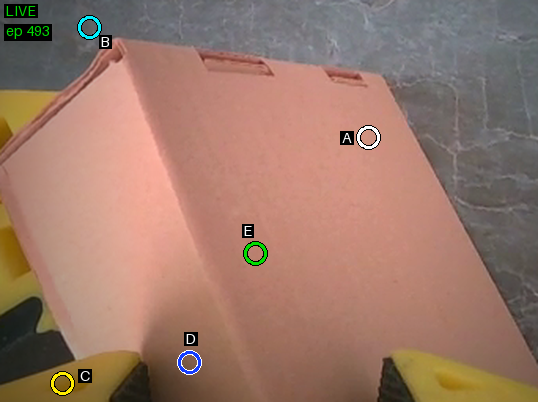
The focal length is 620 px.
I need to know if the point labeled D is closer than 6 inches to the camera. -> Yes.
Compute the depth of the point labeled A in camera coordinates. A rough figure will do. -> 6 inches.
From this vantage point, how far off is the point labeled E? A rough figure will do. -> 4 inches.
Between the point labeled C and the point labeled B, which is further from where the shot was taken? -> The point labeled B.
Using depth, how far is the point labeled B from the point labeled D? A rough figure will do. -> 7 inches.
